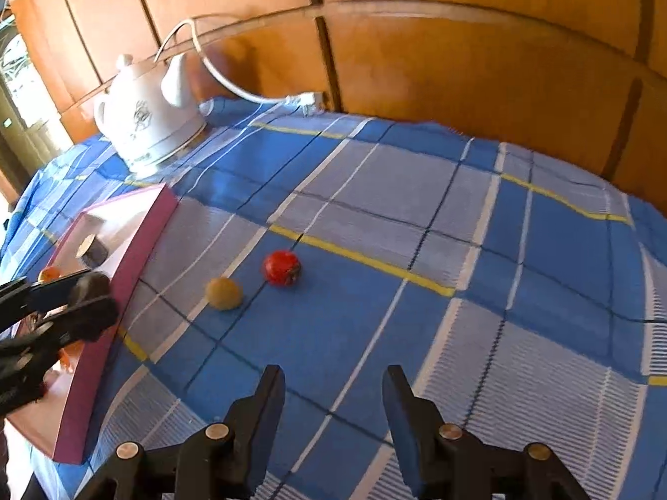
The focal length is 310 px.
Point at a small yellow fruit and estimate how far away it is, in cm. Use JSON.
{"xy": [224, 294], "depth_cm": 21.4}
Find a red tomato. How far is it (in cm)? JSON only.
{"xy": [282, 265], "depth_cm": 21.7}
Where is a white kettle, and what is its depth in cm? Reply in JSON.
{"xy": [149, 114], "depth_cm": 31.5}
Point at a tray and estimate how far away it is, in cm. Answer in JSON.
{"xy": [129, 222], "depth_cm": 31.5}
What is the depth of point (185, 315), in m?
0.226
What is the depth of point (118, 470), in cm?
5.2
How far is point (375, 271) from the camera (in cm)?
22.3
